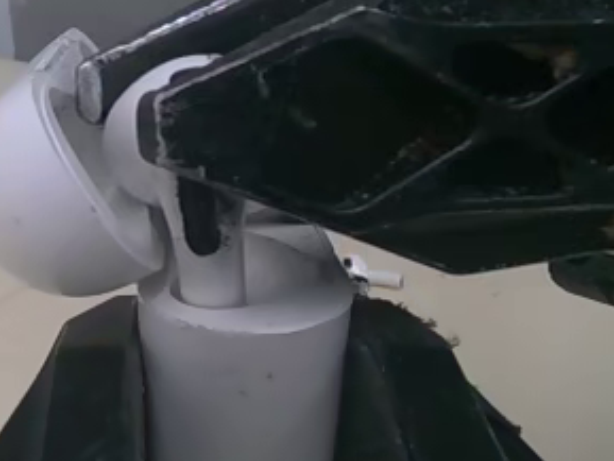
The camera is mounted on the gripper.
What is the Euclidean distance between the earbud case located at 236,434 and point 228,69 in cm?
3.3
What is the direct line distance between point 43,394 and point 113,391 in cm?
0.6
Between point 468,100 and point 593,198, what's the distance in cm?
1.5
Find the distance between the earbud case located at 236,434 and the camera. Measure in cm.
7.6
